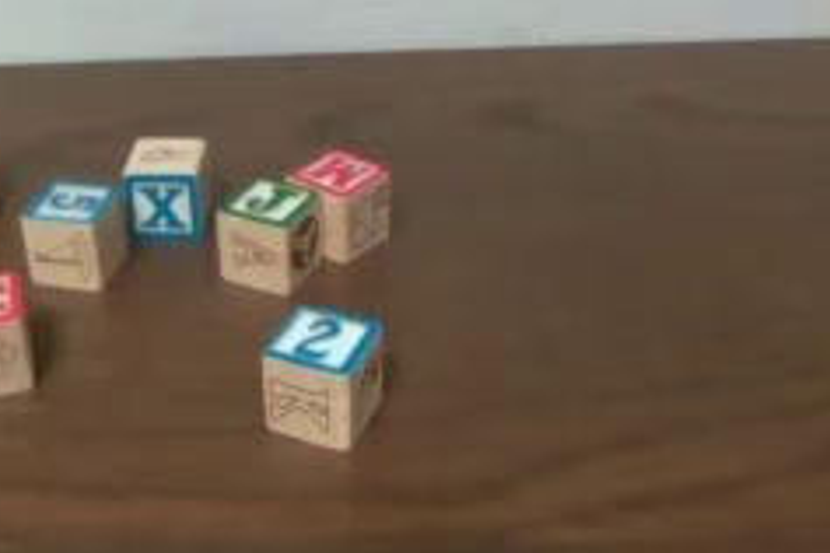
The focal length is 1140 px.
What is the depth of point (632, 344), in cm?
39.3
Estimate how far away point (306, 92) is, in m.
0.58
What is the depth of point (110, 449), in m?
0.36
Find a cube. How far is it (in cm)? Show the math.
Position in the image: (323, 355)
Edges: (323, 309), (323, 446)
Span in pixels = 446 - 309 = 137 px
Actual span ≈ 4.2 cm
Distance = focal length · actual span / span in pixels = 1140 · 4.2 / 137 = 34.9 cm
